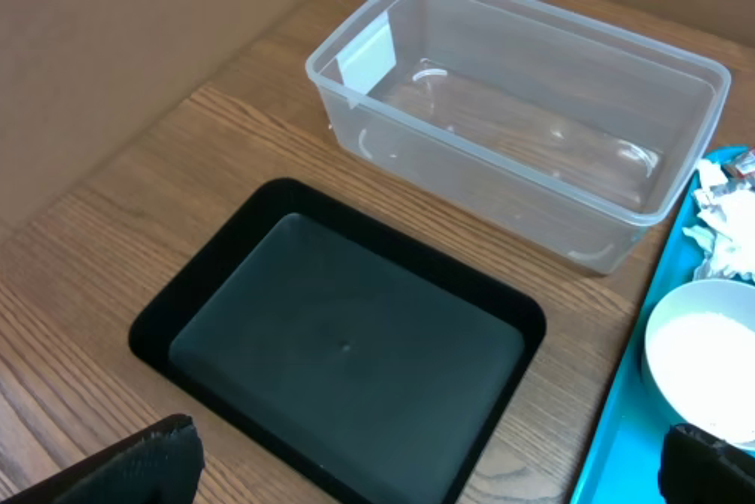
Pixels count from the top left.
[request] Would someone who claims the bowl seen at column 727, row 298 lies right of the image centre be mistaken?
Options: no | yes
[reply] no
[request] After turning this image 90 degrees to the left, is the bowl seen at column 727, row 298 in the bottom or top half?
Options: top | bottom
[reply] top
